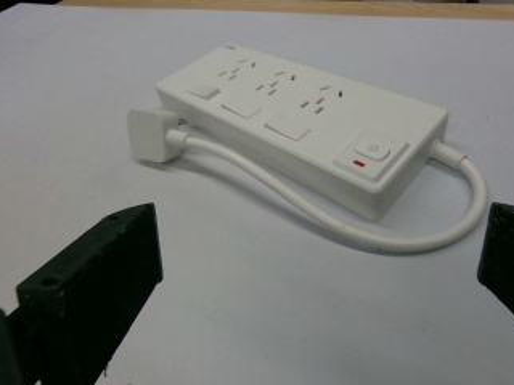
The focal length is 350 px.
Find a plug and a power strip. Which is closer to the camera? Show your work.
Plug: pixel (148, 122), depth ≈ 23.8 cm
Power strip: pixel (342, 133), depth ≈ 21.5 cm
Compare the depths: 21.5 < 23.8
Answer: power strip
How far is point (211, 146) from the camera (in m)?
0.220
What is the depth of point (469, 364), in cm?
14.4
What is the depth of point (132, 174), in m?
0.253
